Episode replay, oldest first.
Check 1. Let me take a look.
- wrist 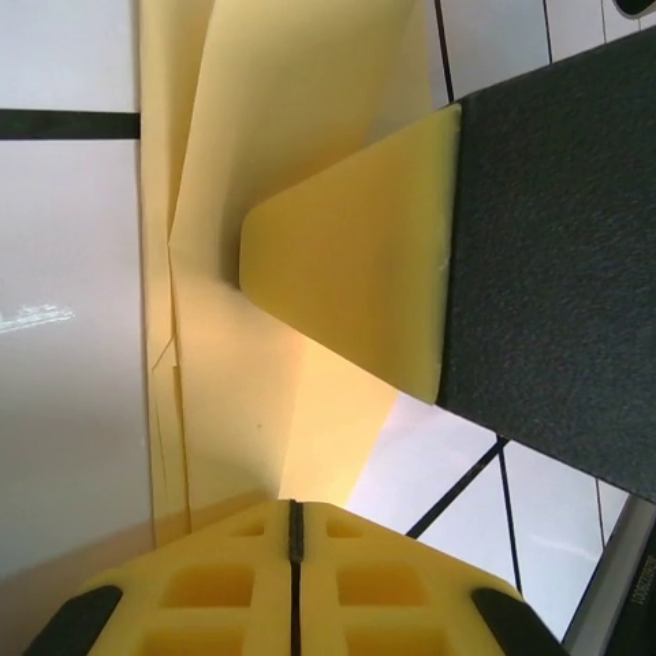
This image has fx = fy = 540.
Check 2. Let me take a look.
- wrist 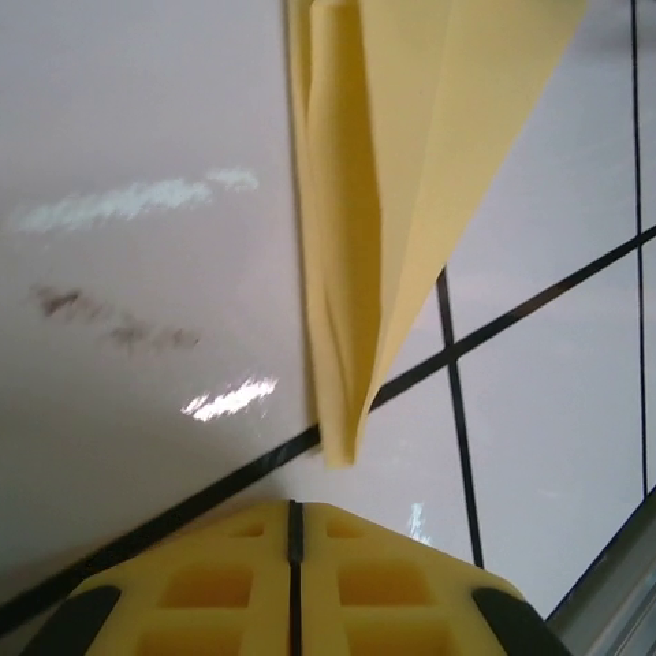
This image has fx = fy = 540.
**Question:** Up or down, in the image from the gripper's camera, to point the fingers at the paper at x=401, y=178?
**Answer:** up

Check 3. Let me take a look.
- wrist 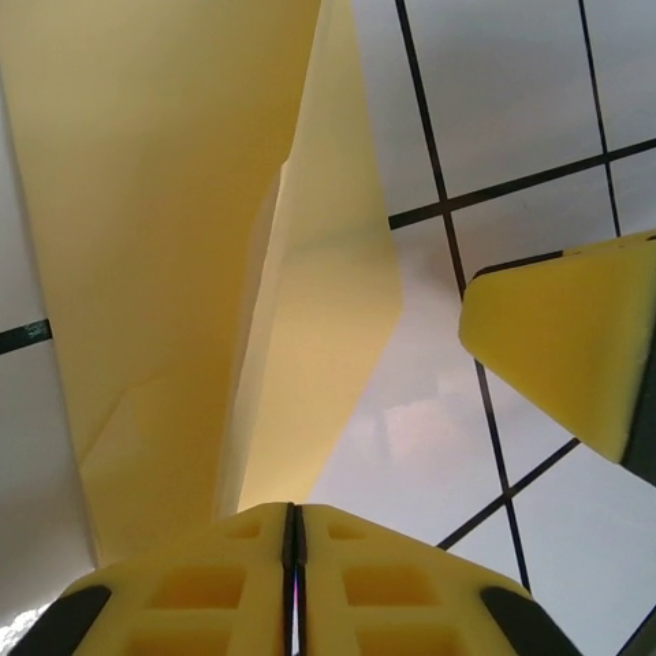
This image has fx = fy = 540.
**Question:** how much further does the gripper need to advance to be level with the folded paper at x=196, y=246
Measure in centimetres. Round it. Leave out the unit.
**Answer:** 5

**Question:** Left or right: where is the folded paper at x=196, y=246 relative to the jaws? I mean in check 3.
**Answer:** left

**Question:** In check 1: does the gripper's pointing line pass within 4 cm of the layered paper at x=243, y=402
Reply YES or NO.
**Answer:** YES

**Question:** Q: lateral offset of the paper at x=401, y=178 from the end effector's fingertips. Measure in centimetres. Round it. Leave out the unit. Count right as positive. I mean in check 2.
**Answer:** +2

